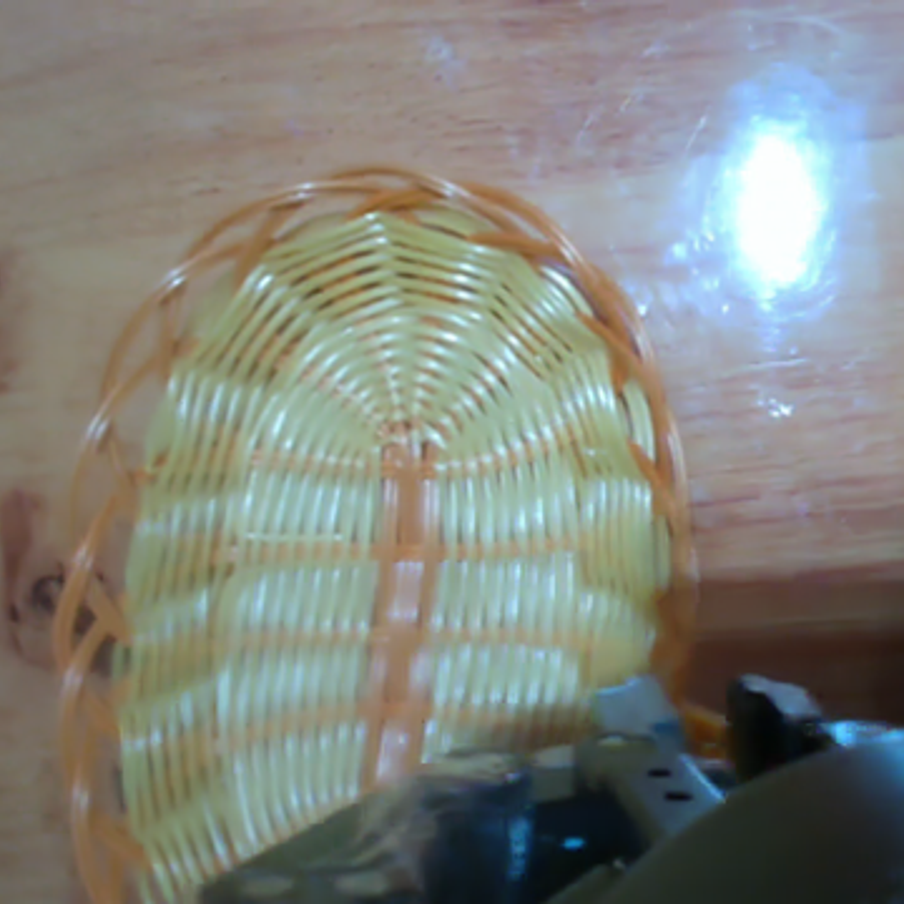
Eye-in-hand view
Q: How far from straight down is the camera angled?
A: Roughly 14°.
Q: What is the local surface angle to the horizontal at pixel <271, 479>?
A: Roughly 8°.
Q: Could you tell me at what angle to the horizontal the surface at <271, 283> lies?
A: Roughly 48°.
